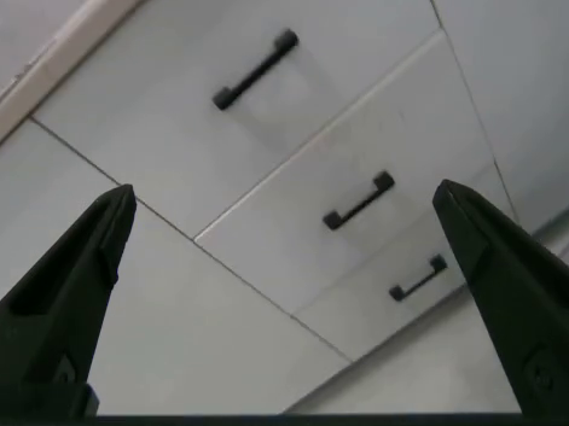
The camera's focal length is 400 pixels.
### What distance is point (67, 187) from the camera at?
0.390 m

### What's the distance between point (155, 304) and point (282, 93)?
0.300 m

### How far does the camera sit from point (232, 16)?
0.360 m

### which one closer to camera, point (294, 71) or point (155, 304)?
Point (294, 71)

